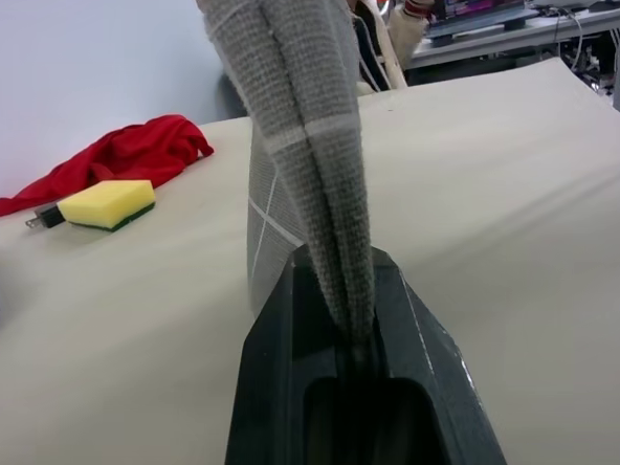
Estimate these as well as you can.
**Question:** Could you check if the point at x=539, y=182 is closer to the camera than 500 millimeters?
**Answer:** yes

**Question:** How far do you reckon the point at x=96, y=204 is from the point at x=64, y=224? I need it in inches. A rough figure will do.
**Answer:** Best guess: 5 inches.

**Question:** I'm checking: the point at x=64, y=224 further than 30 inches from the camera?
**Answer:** no

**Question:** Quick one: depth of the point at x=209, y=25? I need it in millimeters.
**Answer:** The camera is 60 millimeters from the point at x=209, y=25.

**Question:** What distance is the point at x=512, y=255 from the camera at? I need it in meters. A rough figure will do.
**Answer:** 0.22 meters.

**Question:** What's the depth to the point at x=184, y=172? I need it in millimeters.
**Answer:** That's 577 millimeters.

